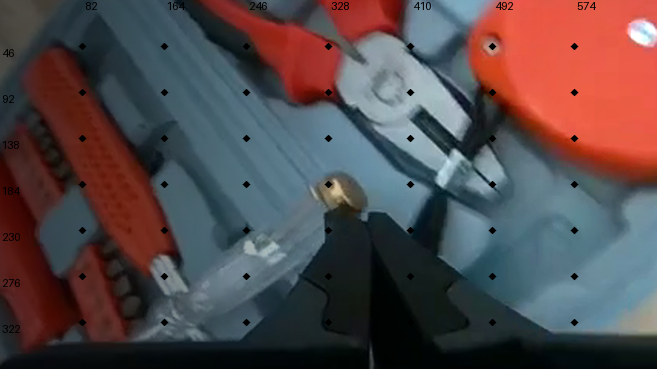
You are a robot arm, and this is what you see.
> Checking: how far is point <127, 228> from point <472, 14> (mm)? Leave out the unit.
123
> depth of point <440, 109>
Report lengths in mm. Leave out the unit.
125
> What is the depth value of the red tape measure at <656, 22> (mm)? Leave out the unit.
101
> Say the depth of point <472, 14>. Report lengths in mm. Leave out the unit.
124
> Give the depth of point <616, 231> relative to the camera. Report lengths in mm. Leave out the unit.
116
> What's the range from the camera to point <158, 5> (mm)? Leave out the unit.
166
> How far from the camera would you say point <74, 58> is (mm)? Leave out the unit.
193
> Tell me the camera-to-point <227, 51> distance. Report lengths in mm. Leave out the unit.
158
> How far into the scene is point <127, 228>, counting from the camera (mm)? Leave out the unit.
163
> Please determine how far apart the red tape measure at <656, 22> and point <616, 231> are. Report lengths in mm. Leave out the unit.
47
